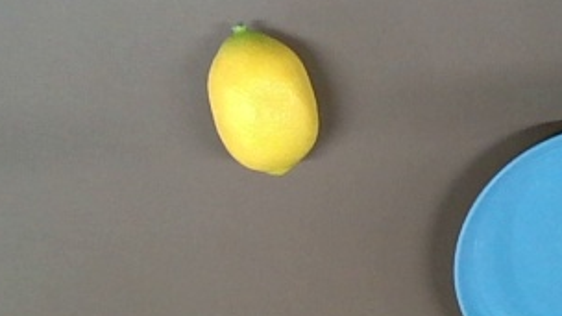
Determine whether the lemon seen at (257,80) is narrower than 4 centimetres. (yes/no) no
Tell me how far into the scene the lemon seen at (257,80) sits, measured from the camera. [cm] 41.2 centimetres
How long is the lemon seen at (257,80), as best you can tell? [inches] 3.7 inches
